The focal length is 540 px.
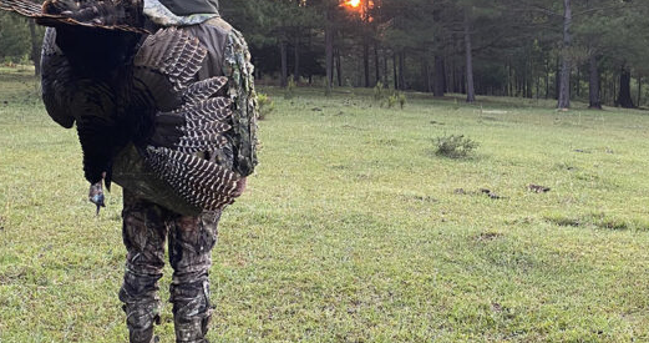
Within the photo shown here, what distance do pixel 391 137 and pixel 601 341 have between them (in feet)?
23.5

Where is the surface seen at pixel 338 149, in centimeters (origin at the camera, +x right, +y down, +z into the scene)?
(21, -35, 848)

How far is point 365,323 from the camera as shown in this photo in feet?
9.59

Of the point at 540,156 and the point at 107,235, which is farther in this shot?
the point at 540,156

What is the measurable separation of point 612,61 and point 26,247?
32045 millimetres

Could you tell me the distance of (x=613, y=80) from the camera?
41.2m

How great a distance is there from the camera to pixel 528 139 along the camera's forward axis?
11.1 m

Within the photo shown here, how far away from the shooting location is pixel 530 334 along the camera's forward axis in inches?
110

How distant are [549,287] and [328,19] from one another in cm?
2510

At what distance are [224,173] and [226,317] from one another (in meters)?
1.27

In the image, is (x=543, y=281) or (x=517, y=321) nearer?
(x=517, y=321)

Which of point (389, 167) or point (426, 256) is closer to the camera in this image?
point (426, 256)

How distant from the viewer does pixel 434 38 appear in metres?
24.7

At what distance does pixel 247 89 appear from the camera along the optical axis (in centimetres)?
203

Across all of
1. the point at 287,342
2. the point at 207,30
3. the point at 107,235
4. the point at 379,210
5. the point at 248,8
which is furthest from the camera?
the point at 248,8

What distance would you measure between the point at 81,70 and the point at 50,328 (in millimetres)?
1663

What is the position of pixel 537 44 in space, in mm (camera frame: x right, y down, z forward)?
(12231, -7304, 31047)

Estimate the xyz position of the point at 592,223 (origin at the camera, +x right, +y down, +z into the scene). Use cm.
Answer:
(231, 45, 469)

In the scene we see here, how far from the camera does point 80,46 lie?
1585 millimetres

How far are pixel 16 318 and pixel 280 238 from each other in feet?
6.10

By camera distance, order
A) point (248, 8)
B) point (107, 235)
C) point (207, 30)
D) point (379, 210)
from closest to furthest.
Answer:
point (207, 30)
point (107, 235)
point (379, 210)
point (248, 8)

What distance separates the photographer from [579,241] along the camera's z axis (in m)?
4.15

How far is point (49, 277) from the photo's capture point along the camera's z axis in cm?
334
